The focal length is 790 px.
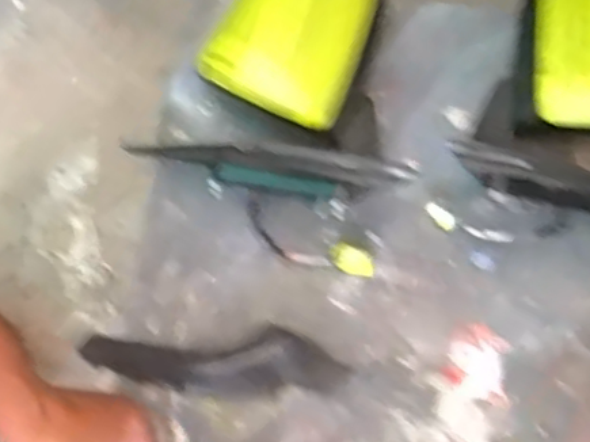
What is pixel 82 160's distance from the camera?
4.555 feet

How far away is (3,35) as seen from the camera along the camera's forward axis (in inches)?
58.53

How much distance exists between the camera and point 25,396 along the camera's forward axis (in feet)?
1.578

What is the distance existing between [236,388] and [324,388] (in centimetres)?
7.4

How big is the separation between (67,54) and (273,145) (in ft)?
3.195

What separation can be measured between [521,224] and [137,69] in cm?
92.0

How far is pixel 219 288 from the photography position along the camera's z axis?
0.707 m

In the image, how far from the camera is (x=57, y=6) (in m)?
1.505

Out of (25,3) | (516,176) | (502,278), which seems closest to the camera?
(516,176)

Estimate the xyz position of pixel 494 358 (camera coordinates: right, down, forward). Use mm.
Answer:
(170, 117, 684)

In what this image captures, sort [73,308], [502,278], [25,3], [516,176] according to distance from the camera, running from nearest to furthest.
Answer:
1. [516,176]
2. [502,278]
3. [73,308]
4. [25,3]

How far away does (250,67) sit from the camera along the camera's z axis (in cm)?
66.6

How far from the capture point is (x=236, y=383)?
0.663 metres

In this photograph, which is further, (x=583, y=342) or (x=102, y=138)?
(x=102, y=138)

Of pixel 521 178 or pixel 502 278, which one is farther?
pixel 502 278

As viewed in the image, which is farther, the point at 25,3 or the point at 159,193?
the point at 25,3

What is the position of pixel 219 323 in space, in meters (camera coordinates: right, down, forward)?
(-0.068, 0.091, 0.704)

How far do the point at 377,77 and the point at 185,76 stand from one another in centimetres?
19.7

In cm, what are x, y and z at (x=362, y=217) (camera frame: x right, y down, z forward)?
(6.2, -0.3, 72.6)

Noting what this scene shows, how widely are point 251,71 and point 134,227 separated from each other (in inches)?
28.45

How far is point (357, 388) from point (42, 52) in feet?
3.512

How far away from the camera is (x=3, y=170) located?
4.566ft

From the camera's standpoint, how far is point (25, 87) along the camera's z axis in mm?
1457
